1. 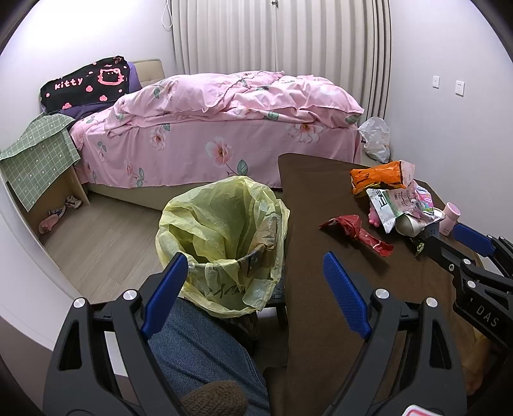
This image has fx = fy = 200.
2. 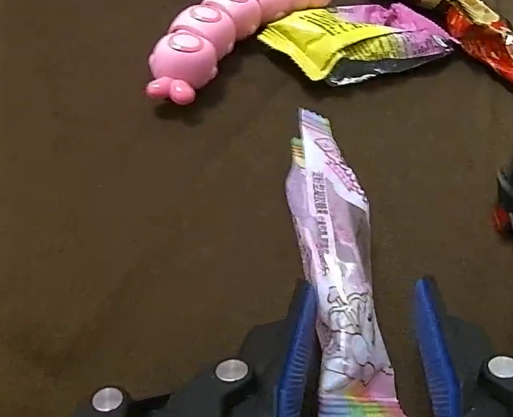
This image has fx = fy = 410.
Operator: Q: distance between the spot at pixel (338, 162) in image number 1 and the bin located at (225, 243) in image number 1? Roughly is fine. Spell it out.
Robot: fifteen inches
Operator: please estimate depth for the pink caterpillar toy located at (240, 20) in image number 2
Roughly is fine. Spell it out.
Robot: eight inches
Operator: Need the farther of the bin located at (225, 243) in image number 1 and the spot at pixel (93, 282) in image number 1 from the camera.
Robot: the spot at pixel (93, 282) in image number 1
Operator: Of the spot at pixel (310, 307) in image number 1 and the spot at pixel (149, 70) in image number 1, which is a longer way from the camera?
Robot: the spot at pixel (149, 70) in image number 1
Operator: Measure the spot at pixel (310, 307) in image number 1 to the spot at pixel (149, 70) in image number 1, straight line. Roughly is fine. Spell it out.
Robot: one hundred two inches
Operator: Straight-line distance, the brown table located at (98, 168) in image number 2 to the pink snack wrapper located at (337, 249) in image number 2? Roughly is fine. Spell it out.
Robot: four inches
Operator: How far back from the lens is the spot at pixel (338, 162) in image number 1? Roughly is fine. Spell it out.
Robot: twenty inches
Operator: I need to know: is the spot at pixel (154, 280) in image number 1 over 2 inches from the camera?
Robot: yes
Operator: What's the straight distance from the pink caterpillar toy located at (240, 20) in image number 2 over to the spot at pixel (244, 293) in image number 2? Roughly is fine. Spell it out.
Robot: five inches
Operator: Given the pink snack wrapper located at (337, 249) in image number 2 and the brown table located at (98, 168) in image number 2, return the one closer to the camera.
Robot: the pink snack wrapper
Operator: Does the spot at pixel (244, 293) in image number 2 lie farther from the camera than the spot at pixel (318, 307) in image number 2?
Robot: yes
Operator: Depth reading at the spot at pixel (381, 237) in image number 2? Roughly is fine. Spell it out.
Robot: six inches
